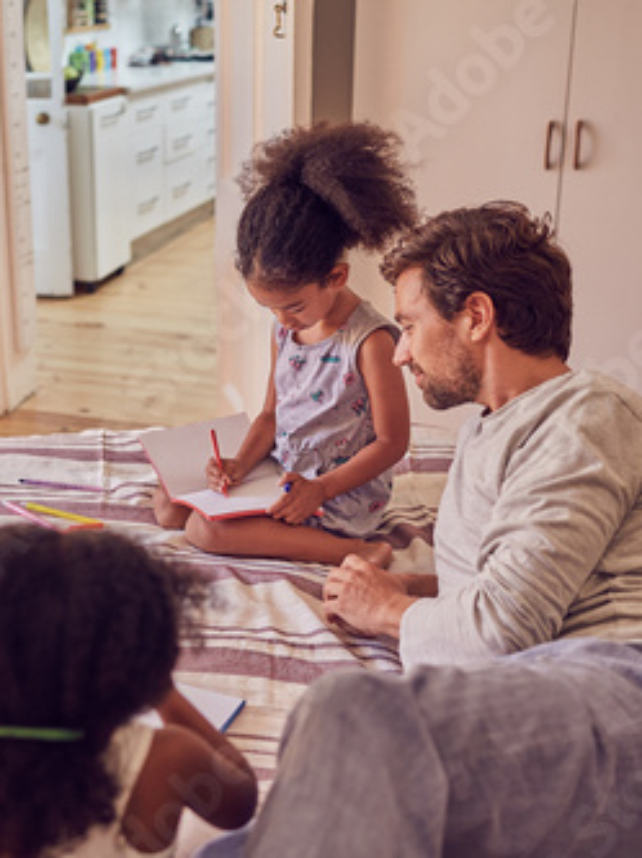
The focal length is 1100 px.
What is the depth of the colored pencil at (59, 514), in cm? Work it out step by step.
Edge pixels: (25, 506), (103, 527)
True size across the line of sight ≈ 14.2 cm
Size in the image = sqrt((103 - 25)^2 + (527 - 506)^2) = 81 px
Distance from the camera = focal length * true size / size in the image = 1100 * 14.2 / 81 = 192.8 cm
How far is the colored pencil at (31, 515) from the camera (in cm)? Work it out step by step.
Edge pixels: (1, 502), (60, 521)
True size across the line of sight ≈ 11.0 cm
Size in the image = sqrt((60 - 1)^2 + (521 - 502)^2) = 62 px
Distance from the camera = focal length * true size / size in the image = 1100 * 11.0 / 62 = 195.2 cm
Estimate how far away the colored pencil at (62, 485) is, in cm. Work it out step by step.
Edge pixels: (18, 481), (105, 490)
True size across the line of sight ≈ 16.8 cm
Size in the image = sqrt((105 - 18)^2 + (490 - 481)^2) = 87 px
Distance from the camera = focal length * true size / size in the image = 1100 * 16.8 / 87 = 212.4 cm
